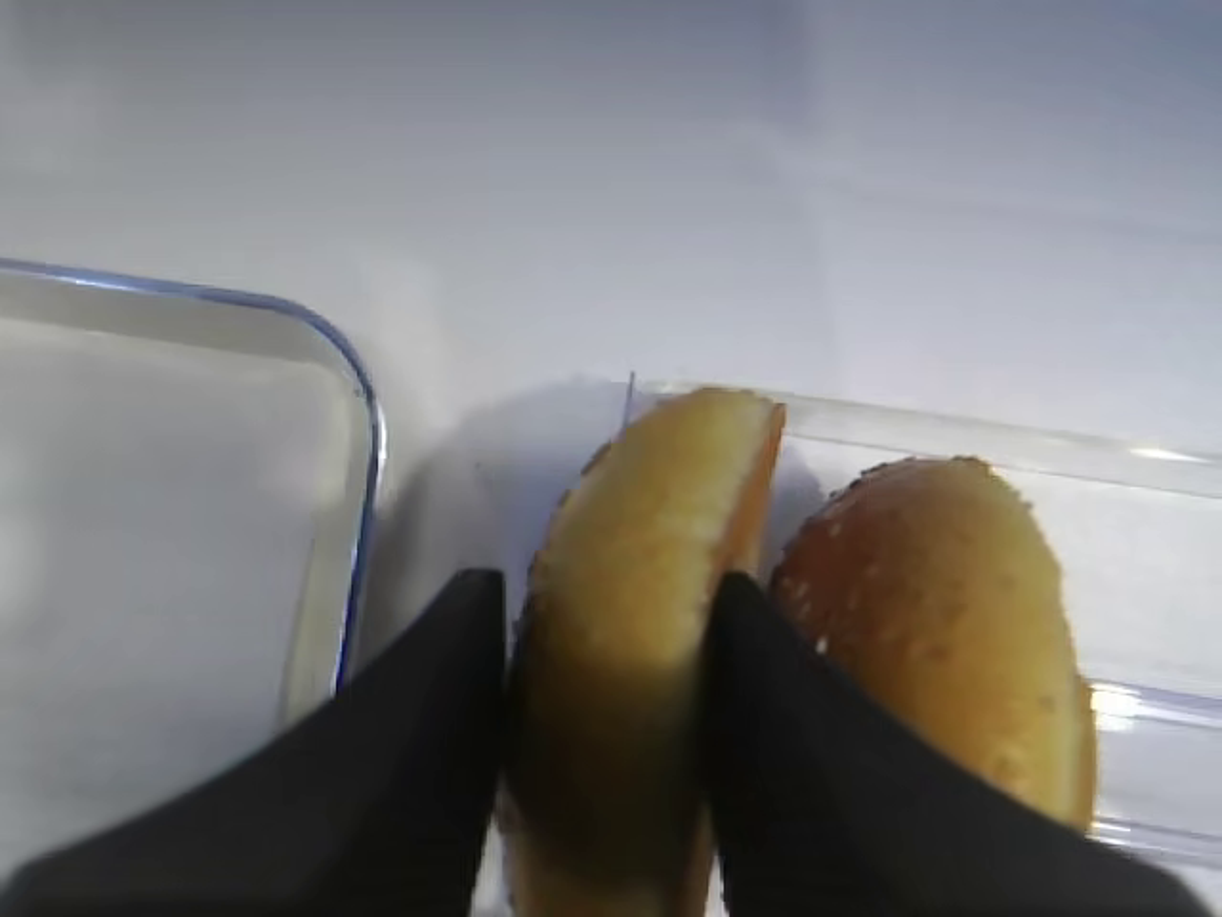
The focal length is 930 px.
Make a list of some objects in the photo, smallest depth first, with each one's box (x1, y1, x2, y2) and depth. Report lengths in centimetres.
1. clear plastic container: [766, 394, 1222, 892]; 20.0 cm
2. clear plastic container: [0, 262, 382, 871]; 21.9 cm

